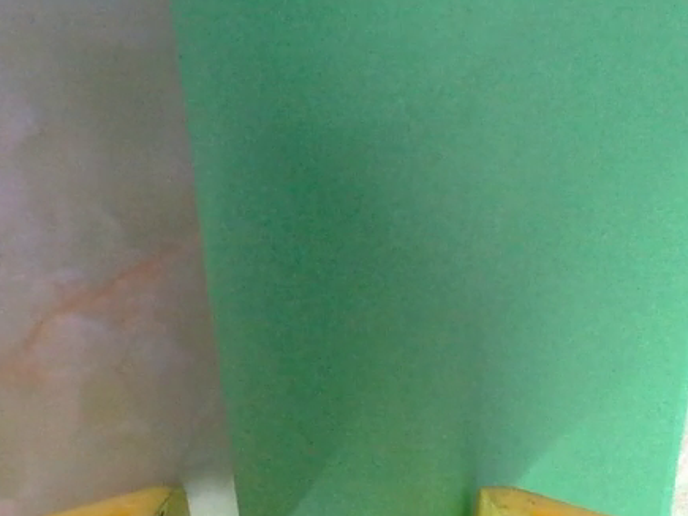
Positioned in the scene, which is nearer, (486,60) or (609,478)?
(486,60)

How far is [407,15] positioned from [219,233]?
0.120 ft

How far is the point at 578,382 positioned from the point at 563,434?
0.033ft

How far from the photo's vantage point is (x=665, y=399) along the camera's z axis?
0.390ft

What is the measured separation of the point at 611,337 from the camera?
0.355 feet

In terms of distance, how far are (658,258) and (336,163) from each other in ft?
0.20

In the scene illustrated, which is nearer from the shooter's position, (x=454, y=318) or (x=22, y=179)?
(x=22, y=179)

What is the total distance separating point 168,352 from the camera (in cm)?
8.3

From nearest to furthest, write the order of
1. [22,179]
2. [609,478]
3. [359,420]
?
1. [22,179]
2. [359,420]
3. [609,478]

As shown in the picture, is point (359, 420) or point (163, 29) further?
point (359, 420)

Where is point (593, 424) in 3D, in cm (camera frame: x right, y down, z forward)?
(4.5, 3.0, 11.2)

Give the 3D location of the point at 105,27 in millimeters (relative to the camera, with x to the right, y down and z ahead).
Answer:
(-27, -26, 70)

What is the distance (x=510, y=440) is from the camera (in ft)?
0.34

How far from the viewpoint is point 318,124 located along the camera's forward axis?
0.261 feet

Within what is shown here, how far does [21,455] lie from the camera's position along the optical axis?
80 millimetres

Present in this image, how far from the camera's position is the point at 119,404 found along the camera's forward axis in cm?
8.3

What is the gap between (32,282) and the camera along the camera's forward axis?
2.95 inches

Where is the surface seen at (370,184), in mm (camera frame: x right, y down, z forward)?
(4, -10, 84)

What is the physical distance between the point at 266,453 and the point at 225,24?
59 millimetres

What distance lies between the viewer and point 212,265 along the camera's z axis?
0.268 feet

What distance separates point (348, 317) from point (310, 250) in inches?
0.45

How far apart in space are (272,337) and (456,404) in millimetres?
33

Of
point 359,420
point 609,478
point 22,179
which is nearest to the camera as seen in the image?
point 22,179
